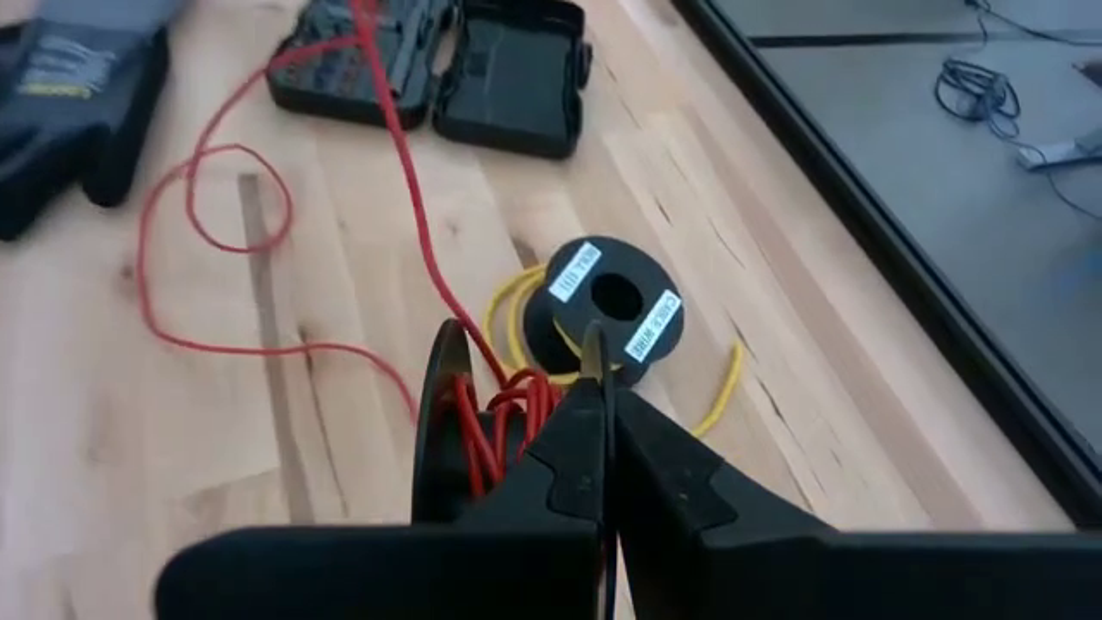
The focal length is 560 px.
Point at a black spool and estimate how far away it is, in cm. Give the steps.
Position in the image: (617, 291)
Opposite edges: (531, 297), (682, 322)
Apparent span = √((682 - 531)² + (322 - 297)²) = 153 px
Actual span ≈ 7.0 cm
Depth = focal length × actual span / apparent span = 560 × 7.0 / 153 = 25.6 cm
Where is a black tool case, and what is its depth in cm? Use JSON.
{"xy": [507, 100], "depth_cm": 36.4}
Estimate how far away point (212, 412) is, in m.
0.228
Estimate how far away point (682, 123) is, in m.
0.398
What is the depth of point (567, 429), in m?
0.083
